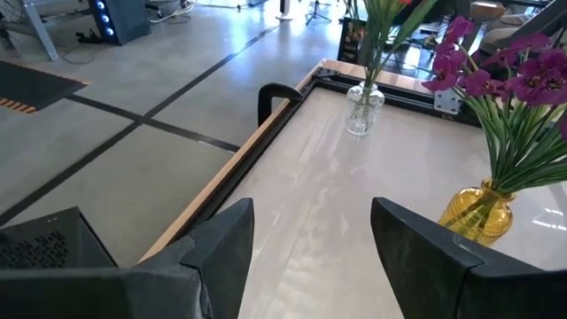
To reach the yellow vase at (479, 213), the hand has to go right.
